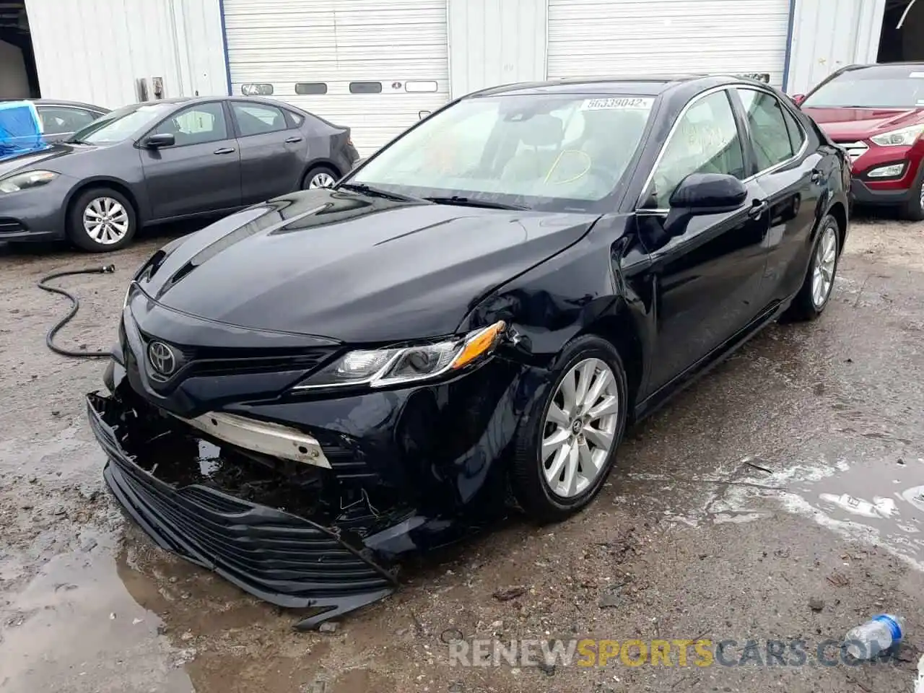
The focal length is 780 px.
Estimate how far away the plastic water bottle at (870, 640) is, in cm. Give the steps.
Edge pixels: (847, 652), (901, 621)
True size ~ 18.1 cm
Size in the image = sqrt((901 - 847)**2 + (652 - 621)**2) = 62 px
Depth = focal length * true size / size in the image = 780 * 18.1 / 62 = 227.7 cm
